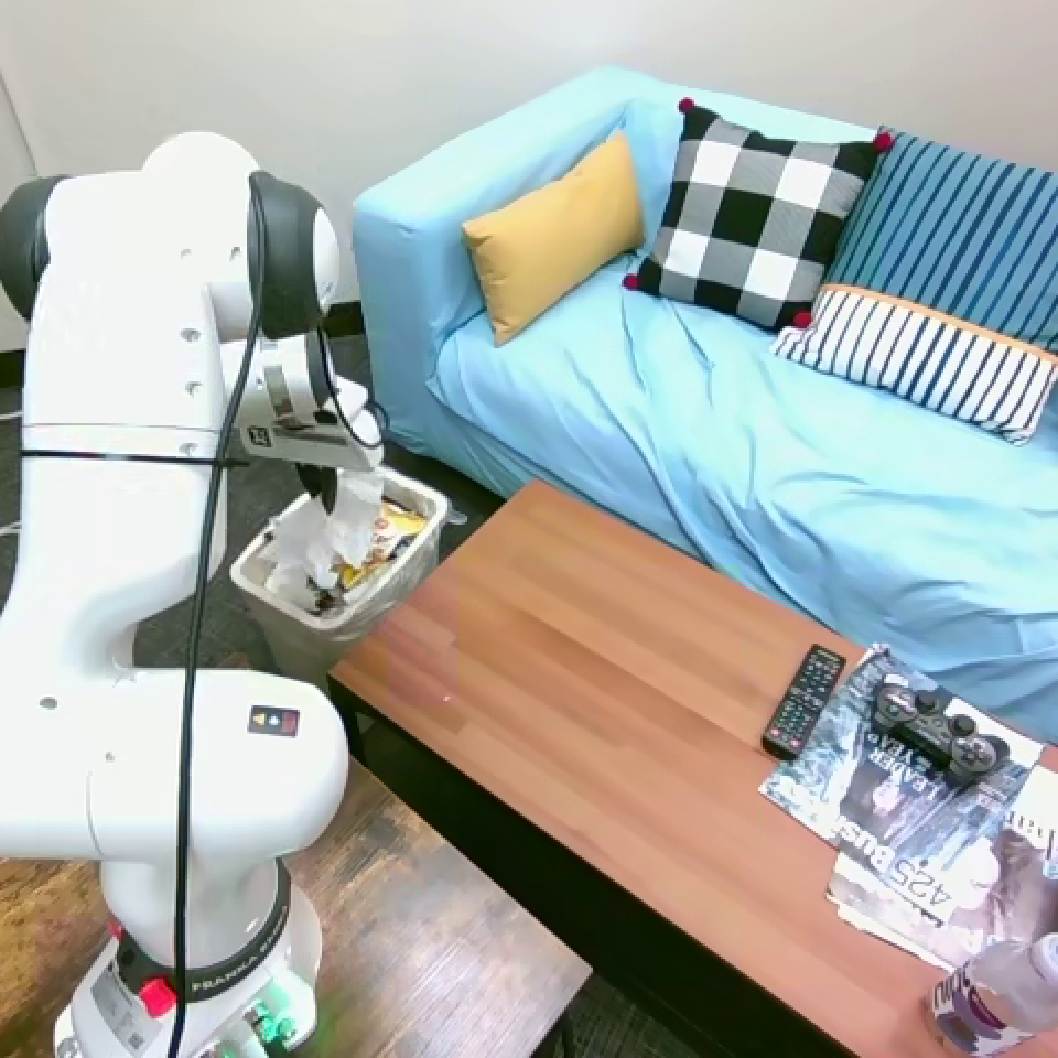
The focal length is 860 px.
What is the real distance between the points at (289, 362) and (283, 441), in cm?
22.1
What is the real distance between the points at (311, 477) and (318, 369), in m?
0.260
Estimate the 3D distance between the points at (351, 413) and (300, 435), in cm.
9.8
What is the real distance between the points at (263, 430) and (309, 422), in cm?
10.5
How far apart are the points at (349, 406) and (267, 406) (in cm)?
13.8
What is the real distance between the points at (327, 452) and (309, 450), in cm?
2.7
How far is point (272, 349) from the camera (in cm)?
93.7
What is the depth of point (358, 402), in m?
1.073
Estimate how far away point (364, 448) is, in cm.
108.6
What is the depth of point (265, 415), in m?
0.956
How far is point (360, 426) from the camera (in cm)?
107.9
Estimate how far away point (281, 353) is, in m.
0.935
